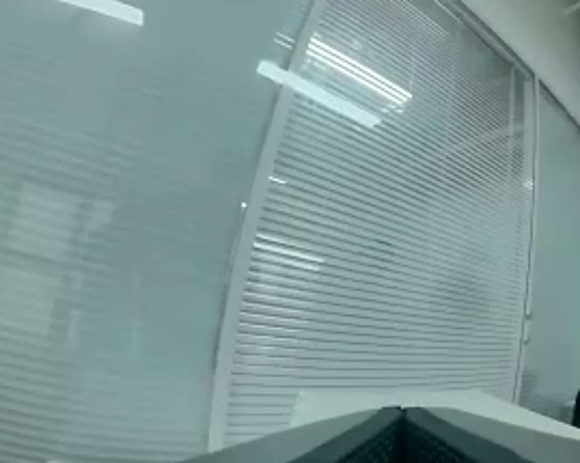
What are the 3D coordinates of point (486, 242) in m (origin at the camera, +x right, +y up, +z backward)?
(0.619, -0.029, -0.909)

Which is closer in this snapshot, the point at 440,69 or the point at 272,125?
the point at 272,125

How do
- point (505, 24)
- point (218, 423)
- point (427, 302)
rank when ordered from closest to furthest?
1. point (218, 423)
2. point (427, 302)
3. point (505, 24)

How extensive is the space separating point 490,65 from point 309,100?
0.82m

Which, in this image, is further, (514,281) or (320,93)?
(514,281)

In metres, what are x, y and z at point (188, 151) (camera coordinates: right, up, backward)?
(-0.199, 0.153, -0.652)

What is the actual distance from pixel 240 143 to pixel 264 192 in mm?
113

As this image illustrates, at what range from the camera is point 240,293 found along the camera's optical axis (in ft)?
2.13

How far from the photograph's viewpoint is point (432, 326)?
807mm

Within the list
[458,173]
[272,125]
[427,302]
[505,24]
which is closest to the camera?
[272,125]

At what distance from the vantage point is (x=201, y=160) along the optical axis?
0.66 metres

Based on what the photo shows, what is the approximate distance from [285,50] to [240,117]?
20.9 cm

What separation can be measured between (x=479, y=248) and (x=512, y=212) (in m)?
0.25

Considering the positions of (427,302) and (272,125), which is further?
(427,302)

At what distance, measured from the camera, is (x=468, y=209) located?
89.7cm

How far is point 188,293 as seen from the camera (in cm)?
62.8

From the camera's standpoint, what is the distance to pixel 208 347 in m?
0.63

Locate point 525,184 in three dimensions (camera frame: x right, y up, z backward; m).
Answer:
(0.876, 0.200, -1.018)

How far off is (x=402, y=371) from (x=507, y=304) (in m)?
0.50

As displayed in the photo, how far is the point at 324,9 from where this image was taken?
2.569 ft

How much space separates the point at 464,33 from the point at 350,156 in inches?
29.80

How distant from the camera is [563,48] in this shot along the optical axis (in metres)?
1.28

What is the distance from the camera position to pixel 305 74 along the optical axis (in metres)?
0.75
